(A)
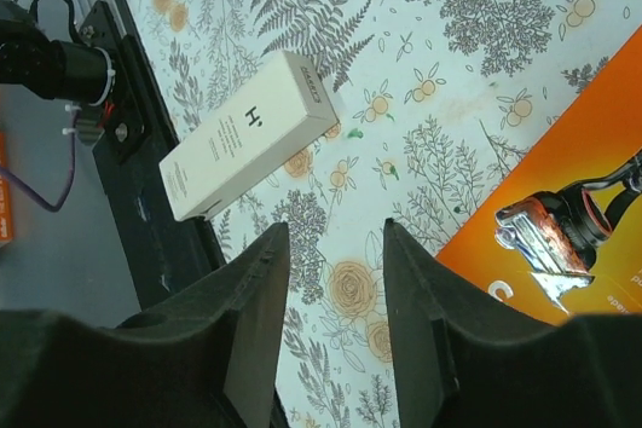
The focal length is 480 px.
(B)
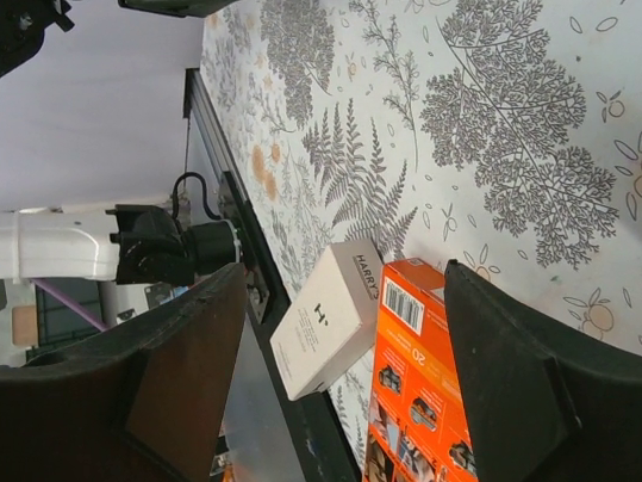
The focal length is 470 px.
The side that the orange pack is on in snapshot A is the right.
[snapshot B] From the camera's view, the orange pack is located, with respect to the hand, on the right.
